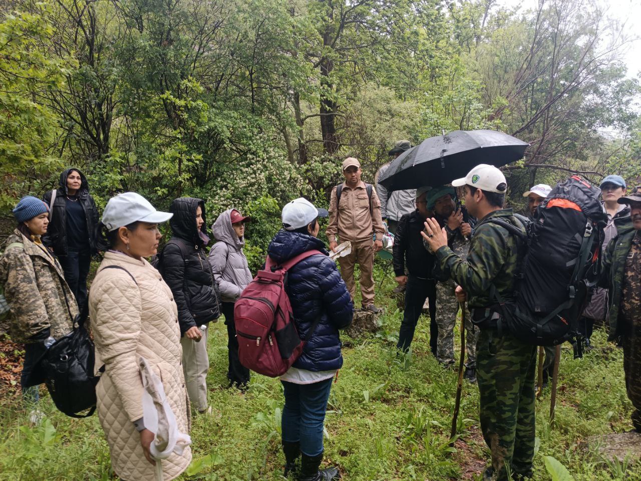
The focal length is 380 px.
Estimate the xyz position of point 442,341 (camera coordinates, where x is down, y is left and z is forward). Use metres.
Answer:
(1.22, -1.47, 4.63)

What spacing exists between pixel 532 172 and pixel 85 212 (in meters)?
12.0

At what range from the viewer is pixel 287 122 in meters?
9.36

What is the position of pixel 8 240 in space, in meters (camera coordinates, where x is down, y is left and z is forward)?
(0.00, 2.88, 3.55)

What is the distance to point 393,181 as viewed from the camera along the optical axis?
4.65 m

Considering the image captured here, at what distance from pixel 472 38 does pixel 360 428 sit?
19635 mm

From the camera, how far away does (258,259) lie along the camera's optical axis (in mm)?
8477

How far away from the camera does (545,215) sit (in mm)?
2494

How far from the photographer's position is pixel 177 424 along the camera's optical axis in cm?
208

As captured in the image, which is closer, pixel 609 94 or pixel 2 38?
pixel 2 38

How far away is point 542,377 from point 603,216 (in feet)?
7.30

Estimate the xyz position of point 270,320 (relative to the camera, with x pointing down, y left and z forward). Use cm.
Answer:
(50, 31, 241)

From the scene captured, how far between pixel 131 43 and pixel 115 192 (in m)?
3.00

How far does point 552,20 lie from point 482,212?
9.05m

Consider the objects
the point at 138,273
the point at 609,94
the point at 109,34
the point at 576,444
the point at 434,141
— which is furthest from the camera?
the point at 609,94

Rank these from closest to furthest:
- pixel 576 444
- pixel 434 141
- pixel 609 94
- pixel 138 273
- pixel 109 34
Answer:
pixel 138 273, pixel 576 444, pixel 434 141, pixel 109 34, pixel 609 94

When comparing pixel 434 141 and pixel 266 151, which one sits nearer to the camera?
pixel 434 141

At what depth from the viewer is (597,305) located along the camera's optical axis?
462 centimetres

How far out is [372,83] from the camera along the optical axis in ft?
35.5

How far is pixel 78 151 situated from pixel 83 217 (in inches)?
143

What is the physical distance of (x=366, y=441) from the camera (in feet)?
10.9

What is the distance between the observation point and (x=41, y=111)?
562cm

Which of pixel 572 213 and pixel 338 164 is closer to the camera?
pixel 572 213
